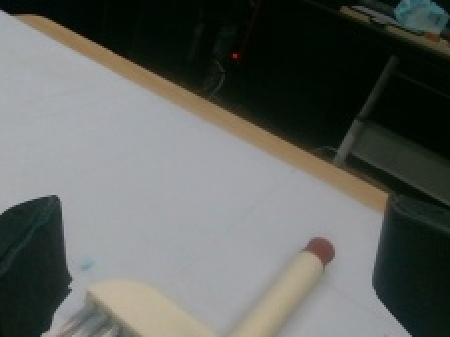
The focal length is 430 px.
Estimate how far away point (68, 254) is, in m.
0.278
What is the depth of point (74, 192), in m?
0.330
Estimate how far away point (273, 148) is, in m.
0.521
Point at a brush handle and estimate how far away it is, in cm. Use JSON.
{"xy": [259, 326], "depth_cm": 25.5}
